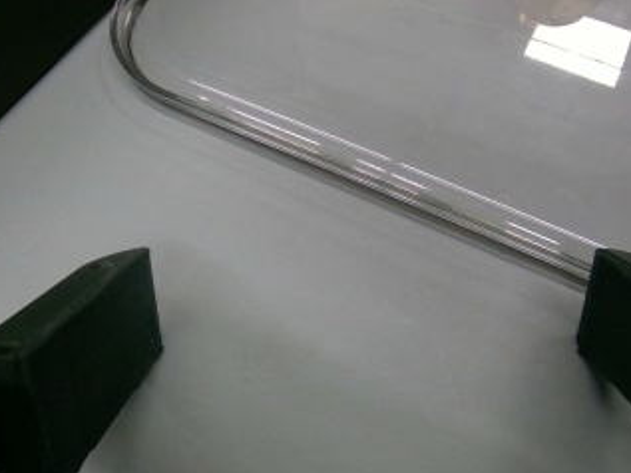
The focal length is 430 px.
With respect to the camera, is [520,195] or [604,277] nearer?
[604,277]

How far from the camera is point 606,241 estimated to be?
0.453 ft

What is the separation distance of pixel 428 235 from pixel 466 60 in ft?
0.26

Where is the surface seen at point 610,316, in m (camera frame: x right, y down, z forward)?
(0.063, 0.017, 0.090)

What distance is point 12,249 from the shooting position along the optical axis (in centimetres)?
15.2

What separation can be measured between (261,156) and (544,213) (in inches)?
3.95

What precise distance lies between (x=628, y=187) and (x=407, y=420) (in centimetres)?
10.9

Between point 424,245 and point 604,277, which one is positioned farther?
point 424,245

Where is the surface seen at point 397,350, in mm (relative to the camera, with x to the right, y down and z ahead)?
(25, 35, 130)

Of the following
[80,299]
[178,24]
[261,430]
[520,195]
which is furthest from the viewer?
[178,24]

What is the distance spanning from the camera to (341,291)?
13.8 centimetres

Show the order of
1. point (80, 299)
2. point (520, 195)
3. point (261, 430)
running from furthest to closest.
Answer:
point (520, 195), point (261, 430), point (80, 299)

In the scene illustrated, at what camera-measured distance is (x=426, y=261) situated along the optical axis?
0.14 meters

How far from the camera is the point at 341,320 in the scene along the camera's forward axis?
5.29 inches

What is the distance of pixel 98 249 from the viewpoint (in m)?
0.15

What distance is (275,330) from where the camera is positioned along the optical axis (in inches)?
5.30

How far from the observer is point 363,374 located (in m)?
0.13

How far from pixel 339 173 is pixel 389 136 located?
2.4 cm

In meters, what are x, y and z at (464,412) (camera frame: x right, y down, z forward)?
(0.043, 0.051, 0.123)

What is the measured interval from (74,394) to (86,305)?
0.050 feet

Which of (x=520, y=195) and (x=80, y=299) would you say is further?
(x=520, y=195)

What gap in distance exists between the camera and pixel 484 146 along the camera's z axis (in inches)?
6.05
